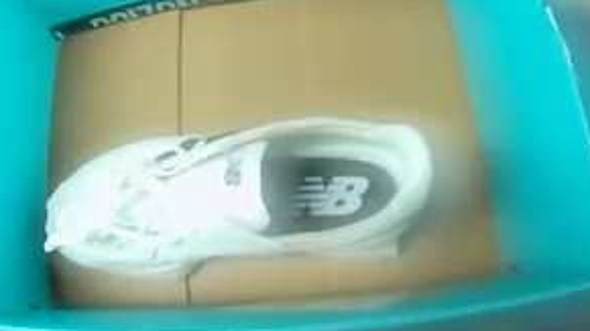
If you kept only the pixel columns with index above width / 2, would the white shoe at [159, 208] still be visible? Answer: No
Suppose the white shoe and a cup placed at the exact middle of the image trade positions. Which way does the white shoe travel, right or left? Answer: Right
